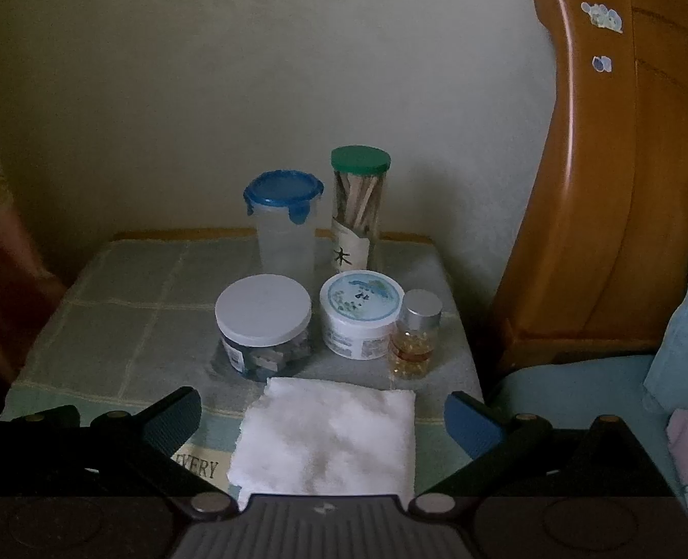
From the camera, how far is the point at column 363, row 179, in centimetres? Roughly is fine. approx. 40cm
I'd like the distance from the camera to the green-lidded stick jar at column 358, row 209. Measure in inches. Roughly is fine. approx. 17in
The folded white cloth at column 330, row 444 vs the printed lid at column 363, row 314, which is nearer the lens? the folded white cloth
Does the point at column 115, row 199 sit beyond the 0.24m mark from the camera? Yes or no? yes
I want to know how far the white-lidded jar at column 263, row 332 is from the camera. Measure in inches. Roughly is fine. approx. 14in
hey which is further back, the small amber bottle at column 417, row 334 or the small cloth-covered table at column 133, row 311 the small cloth-covered table
